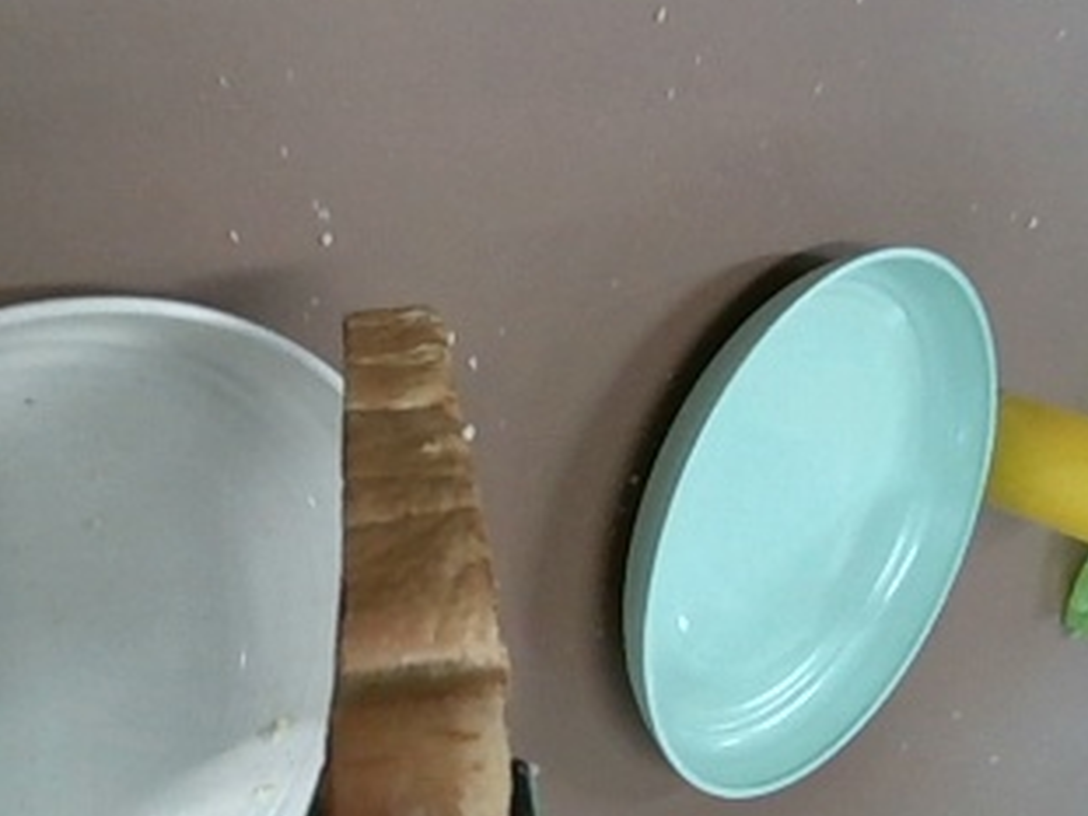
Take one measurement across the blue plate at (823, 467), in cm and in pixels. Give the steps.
Actual size ~ 19.4 cm
Edges: (687, 778), (926, 252)
Size in pixels = sqrt((926 - 687)**2 + (778 - 252)**2) = 578 px
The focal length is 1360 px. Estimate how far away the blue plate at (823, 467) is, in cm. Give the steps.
Distance from the camera = focal length * actual size / size in pixels = 1360 * 19.4 / 578 = 45.6 cm
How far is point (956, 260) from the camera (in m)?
0.53
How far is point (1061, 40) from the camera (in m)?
0.54
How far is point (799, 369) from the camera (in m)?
0.46
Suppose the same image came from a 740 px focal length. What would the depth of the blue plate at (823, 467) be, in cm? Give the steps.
Distance from the camera = focal length * actual size / size in pixels = 740 * 19.4 / 578 = 24.8 cm
